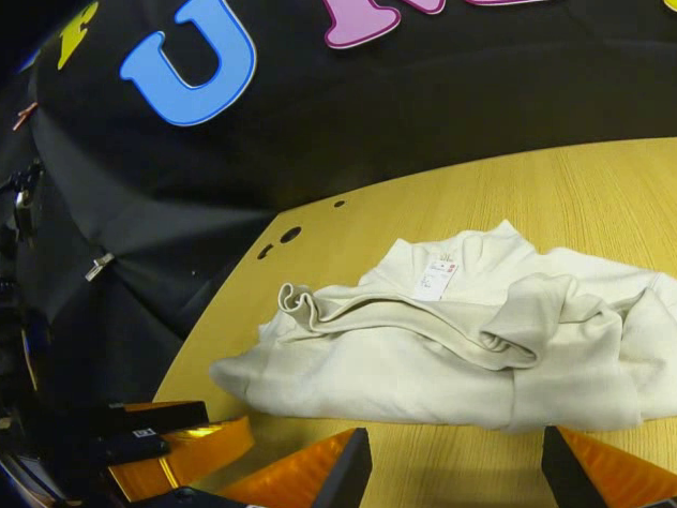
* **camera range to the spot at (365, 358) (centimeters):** 31.3
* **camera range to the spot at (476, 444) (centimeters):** 21.2
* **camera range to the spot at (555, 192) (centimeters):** 43.1
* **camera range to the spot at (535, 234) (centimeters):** 38.9
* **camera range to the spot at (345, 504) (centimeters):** 9.2
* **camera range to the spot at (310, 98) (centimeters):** 51.3
